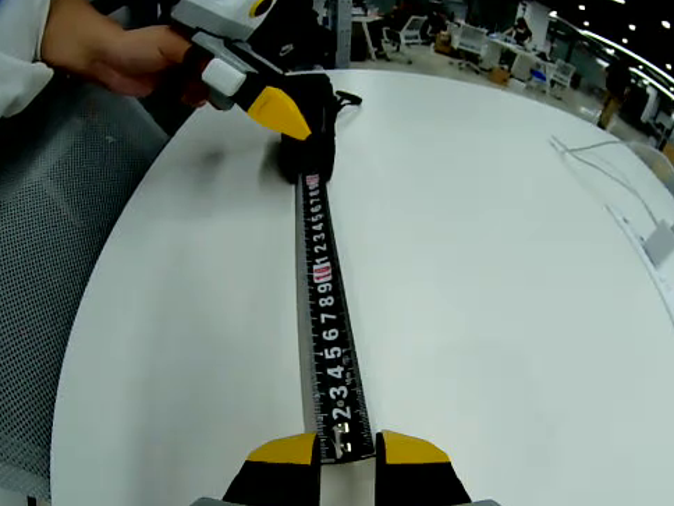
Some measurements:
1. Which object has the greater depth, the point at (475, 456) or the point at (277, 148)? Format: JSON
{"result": "point at (277, 148)"}
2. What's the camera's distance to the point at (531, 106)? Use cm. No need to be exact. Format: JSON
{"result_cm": 49}
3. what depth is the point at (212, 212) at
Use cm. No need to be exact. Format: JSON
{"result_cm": 23}
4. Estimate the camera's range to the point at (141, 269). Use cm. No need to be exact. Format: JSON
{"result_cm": 19}
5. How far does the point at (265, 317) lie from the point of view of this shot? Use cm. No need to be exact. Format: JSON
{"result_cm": 17}
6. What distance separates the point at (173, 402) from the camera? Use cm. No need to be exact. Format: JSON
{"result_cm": 13}
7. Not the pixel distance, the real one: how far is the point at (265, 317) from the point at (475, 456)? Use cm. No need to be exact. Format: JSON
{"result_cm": 14}
